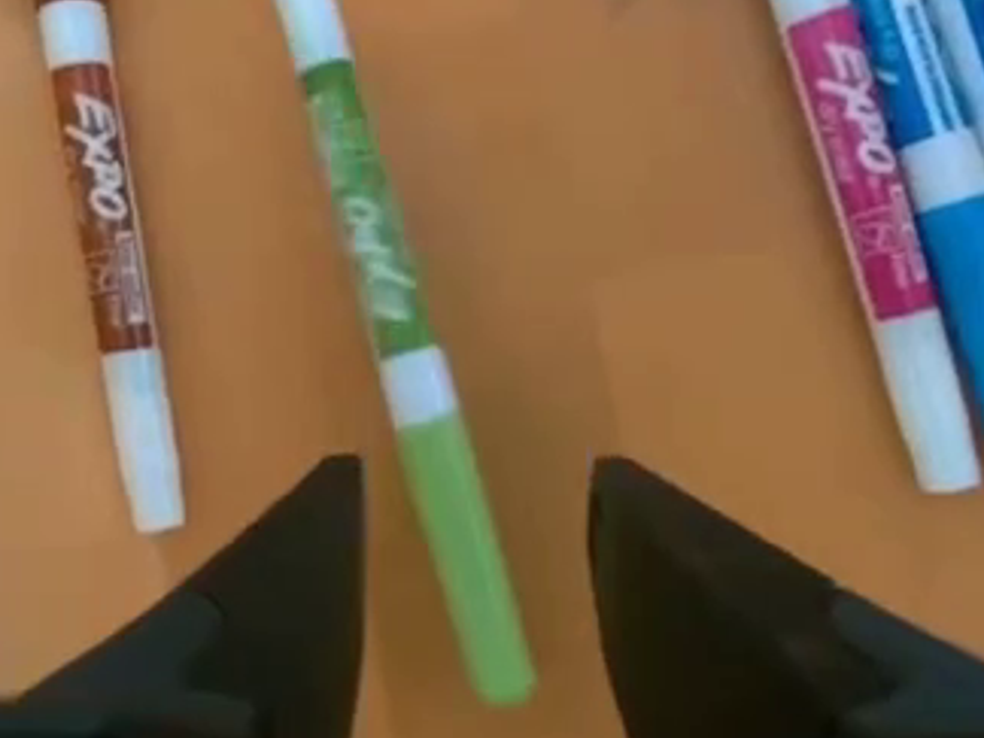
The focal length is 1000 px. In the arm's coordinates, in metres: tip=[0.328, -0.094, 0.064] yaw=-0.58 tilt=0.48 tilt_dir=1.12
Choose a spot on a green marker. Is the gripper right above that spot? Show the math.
Green marker: at (423, 405)
Spot straight below the gripper: (471, 521)
Error right in the picture: about -0.008 m
Error up in the picture: about 0.018 m
Picture right, in the arm's axes = (cos(yaw), sin(yaw)) = (cos(-0.58), sin(-0.58)) = (0.836, -0.548)
Picture up, in the arm's axes = (-sin(yaw), cos(yaw)) = (0.548, 0.836)
Move = error right * picture right + error up * picture up = -0.008 * (0.836, -0.548) + 0.018 * (0.548, 0.836) = (0.003, 0.019) m
New position = tip + move = (0.328, -0.094) + (0.003, 0.019) = (0.331, -0.075) m
Distance to move = sqrt(0.003^2 + 0.019^2) = 0.019 m
Lined up (within 0.02 m)? 0.019 < 0.02, so yes
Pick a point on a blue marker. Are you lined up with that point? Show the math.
Blue marker: at (964, 214)
Spot straight below the gripper: (471, 521)
Error right in the picture: about 0.073 m
Error up in the picture: about 0.045 m
Picture right, in the arm's axes = (cos(yaw), sin(yaw)) = (cos(-0.58), sin(-0.58)) = (0.836, -0.548)
Picture up, in the arm's axes = (-sin(yaw), cos(yaw)) = (0.548, 0.836)
Move = error right * picture right + error up * picture up = 0.073 * (0.836, -0.548) + 0.045 * (0.548, 0.836) = (0.086, -0.002) m
New position = tip + move = (0.328, -0.094) + (0.086, -0.002) = (0.414, -0.096) m
Distance to move = sqrt(0.086^2 + (-0.002)^2) = 0.086 m
Lined up (within 0.02 m)? 0.086 >= 0.02, so no
